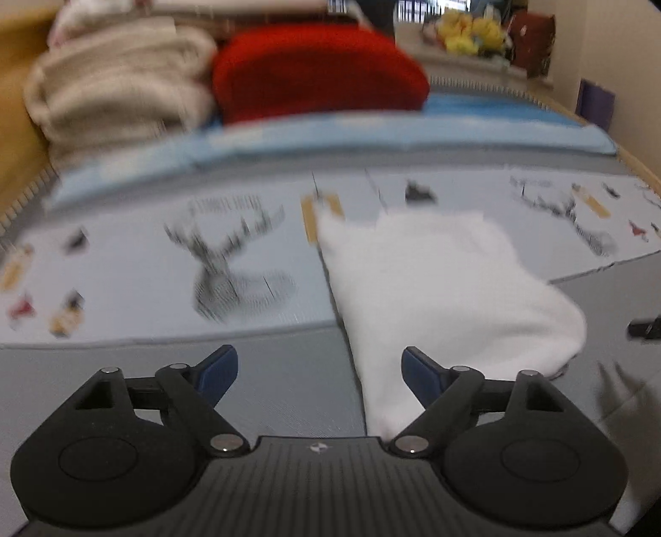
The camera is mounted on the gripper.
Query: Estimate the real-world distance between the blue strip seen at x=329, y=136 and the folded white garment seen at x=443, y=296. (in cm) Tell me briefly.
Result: It's about 48.1 centimeters.
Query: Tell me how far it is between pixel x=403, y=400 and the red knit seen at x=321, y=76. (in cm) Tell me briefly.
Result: Around 71.9 centimeters.
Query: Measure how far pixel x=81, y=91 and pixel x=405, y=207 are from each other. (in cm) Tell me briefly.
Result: Approximately 84.2 centimeters.
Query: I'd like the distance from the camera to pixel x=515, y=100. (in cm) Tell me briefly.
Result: Looks like 106.2 centimeters.
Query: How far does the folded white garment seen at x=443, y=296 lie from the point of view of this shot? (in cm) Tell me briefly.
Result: 26.5 centimeters or so.
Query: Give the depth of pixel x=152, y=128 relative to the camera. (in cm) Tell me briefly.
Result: It's about 64.2 centimeters away.
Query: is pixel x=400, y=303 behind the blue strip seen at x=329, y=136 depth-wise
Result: no
